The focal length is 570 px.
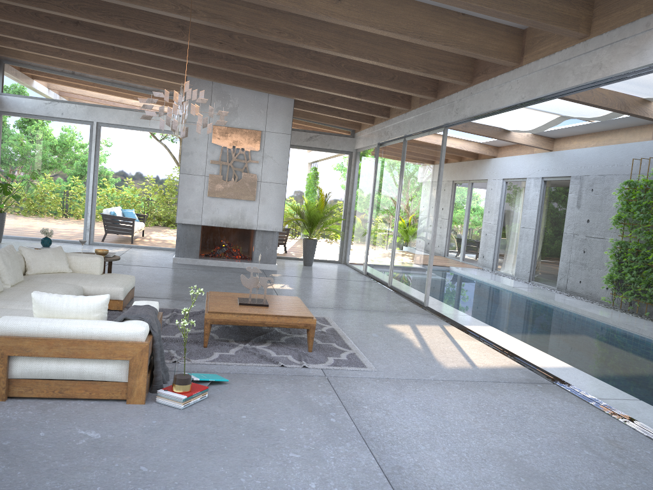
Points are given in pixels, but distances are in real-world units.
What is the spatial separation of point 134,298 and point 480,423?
15.6ft

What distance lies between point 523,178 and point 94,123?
33.2 ft

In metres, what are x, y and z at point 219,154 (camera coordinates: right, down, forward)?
(-2.04, -1.73, 10.79)

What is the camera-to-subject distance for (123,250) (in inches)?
474

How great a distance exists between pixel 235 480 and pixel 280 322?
248 centimetres

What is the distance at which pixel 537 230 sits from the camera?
1327 centimetres

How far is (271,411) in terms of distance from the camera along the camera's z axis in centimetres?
386

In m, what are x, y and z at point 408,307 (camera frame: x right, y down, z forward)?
(1.22, 0.94, 8.44)

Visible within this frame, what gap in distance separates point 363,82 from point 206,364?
5.07 metres

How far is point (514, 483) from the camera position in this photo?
3160 mm

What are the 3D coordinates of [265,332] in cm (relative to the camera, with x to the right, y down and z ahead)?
(-65, 93, 603)

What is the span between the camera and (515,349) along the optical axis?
21.0 feet

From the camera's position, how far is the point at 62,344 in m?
3.64

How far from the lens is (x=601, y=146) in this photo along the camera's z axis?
1123 centimetres

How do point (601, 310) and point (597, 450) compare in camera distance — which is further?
point (601, 310)

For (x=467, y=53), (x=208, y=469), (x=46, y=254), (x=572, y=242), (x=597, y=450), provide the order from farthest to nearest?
(x=572, y=242) → (x=46, y=254) → (x=467, y=53) → (x=597, y=450) → (x=208, y=469)

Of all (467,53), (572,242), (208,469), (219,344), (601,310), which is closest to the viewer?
(208,469)

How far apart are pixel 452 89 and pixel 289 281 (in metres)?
4.25

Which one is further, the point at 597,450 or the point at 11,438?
the point at 597,450

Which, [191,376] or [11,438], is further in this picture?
[191,376]

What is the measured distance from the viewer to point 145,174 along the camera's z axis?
12.6 meters

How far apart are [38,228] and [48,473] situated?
35.4ft

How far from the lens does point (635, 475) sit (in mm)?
3429
